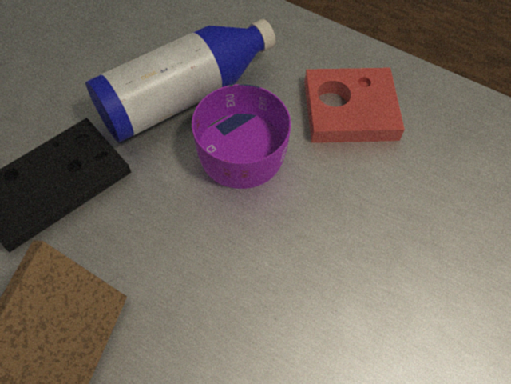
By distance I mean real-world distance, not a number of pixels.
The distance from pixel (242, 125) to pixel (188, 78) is 0.068 metres.
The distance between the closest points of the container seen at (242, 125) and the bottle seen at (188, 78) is 0.017 metres.
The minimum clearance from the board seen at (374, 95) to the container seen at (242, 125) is 0.026 metres.
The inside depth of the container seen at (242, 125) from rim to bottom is 0.039 metres.
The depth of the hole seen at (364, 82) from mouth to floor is 0.007 metres.
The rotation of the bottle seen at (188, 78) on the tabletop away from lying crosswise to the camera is 35°.
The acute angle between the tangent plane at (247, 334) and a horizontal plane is 0°.
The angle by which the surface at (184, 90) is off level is 67°.
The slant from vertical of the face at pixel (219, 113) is 6°.
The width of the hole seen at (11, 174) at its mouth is 0.013 metres.
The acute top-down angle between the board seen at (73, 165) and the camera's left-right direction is 41°.
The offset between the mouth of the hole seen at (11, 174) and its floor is 0.012 metres.
